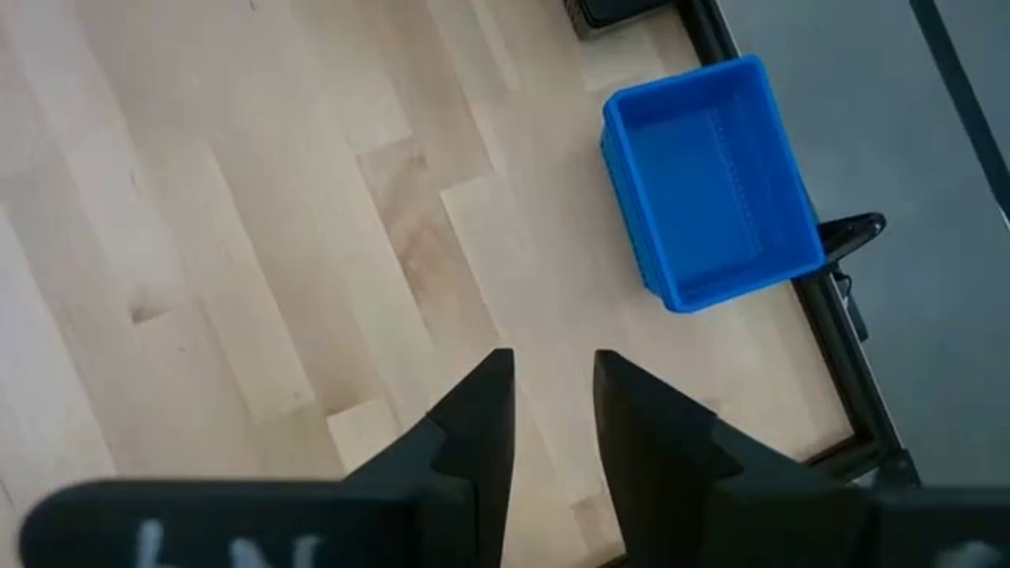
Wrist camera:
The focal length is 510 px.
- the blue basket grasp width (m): 0.119
